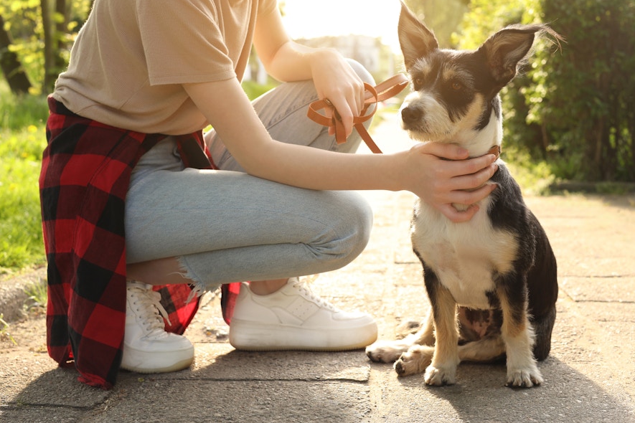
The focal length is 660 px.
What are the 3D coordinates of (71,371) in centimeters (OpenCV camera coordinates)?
(-93, 60, 248)

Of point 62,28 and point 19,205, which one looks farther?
point 62,28

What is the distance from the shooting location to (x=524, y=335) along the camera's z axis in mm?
2374

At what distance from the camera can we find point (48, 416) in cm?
209

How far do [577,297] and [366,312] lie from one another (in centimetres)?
109

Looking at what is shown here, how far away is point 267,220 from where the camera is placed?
7.95ft

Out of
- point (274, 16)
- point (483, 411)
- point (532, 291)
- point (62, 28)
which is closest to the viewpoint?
point (483, 411)

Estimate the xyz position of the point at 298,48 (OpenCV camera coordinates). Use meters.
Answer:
(-0.08, -0.74, 3.00)

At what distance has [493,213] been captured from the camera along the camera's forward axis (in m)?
2.35

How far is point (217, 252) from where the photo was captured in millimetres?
2490

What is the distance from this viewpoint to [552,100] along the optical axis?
259 inches

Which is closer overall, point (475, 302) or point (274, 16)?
point (475, 302)

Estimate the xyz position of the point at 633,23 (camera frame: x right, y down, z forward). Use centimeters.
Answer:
(297, -177, 619)

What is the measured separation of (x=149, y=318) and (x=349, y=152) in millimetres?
1126

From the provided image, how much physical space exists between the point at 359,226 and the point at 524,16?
525cm

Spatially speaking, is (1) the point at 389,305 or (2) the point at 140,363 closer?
(2) the point at 140,363

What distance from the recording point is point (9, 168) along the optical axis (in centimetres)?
533

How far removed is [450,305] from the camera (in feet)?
8.19

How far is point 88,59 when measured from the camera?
244cm

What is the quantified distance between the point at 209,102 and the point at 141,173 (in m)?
0.43

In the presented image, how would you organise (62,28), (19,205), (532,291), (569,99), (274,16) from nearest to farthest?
(532,291)
(274,16)
(19,205)
(569,99)
(62,28)

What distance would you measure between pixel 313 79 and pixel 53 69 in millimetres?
9446

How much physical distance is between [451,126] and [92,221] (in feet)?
4.29
